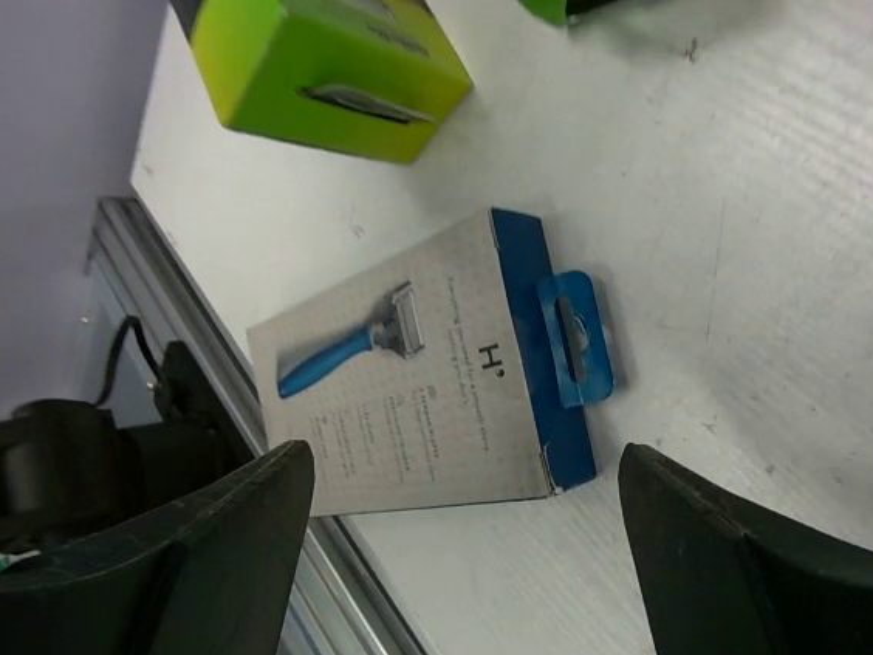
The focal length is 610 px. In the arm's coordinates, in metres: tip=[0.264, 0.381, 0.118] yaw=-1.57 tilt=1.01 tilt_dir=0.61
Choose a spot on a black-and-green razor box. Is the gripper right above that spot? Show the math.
Black-and-green razor box: at (364, 78)
Spot straight below the gripper: (653, 399)
Offset right in the picture: about -0.098 m
Offset up in the picture: about 0.124 m
Picture right, in the arm's axes = (cos(yaw), sin(yaw)) = (cos(-1.57), sin(-1.57)) = (0.001, -1.000)
Picture up, in the arm's axes = (-sin(yaw), cos(yaw)) = (1.000, 0.001)
Move = offset right * picture right + offset up * picture up = -0.098 * (0.001, -1.000) + 0.124 * (1.000, 0.001) = (0.124, 0.098) m
New position = tip + move = (0.264, 0.381) + (0.124, 0.098) = (0.388, 0.479) m
Distance to move = sqrt(0.124^2 + 0.098^2) = 0.158 m
Lined up (within 0.02 m)? 0.158 >= 0.02, so no
